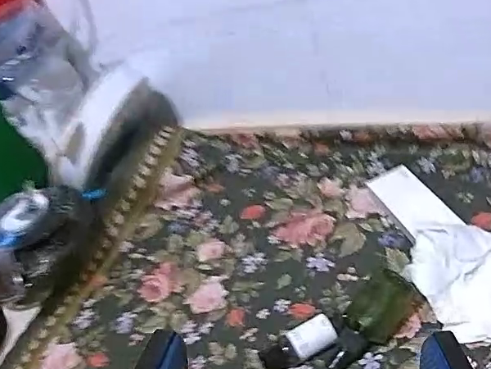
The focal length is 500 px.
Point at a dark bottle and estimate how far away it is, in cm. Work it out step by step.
Location: (384, 303)
Edge pixels: (346, 309), (388, 340)
Size in pixels = √((388 − 346)² + (340 − 309)²) = 52 px
Actual size ≈ 4.2 cm
Distance = focal length × actual size ÷ size in pixels = 500 × 4.2 ÷ 52 = 40.4 cm
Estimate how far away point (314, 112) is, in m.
0.62
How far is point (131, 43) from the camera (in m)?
0.65
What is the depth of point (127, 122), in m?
0.62
